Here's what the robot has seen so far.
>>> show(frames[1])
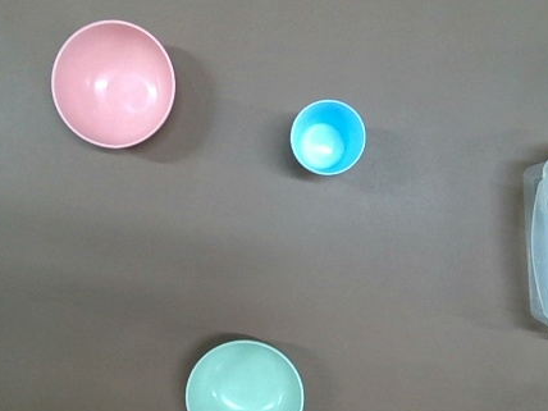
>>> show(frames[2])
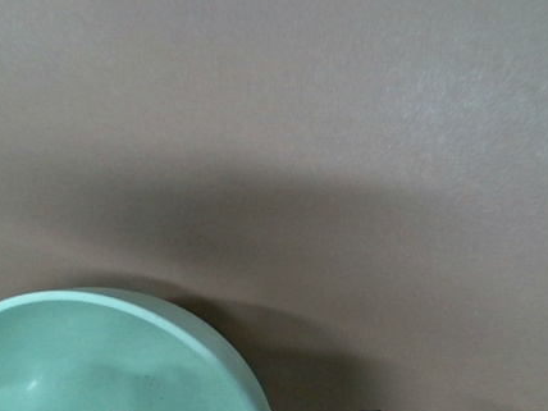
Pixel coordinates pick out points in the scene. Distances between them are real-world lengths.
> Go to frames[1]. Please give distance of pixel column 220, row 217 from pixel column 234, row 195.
Approximately 3.1 cm.
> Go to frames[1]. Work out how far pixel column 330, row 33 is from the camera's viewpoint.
Looks like 59.6 cm.
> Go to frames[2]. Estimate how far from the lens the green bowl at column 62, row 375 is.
It's roughly 20.2 cm from the lens.
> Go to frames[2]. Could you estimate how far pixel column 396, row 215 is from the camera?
Somewhere near 18.3 cm.
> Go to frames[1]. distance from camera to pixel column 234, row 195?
About 59.9 cm.
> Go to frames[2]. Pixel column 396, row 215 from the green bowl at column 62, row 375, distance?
Straight line: 15.1 cm.
